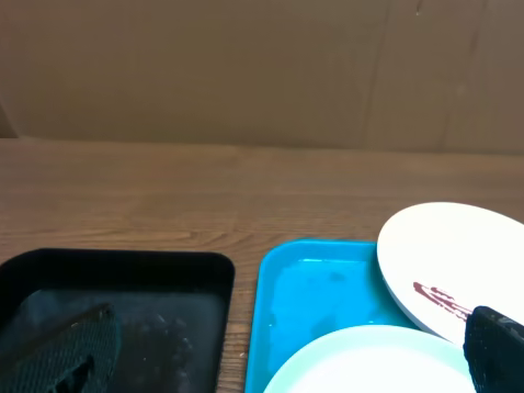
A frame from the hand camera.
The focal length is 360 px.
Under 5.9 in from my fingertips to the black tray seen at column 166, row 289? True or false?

False.

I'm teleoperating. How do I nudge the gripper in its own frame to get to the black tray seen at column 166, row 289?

4.4 in to the left, 5.5 in down, 6.9 in forward.

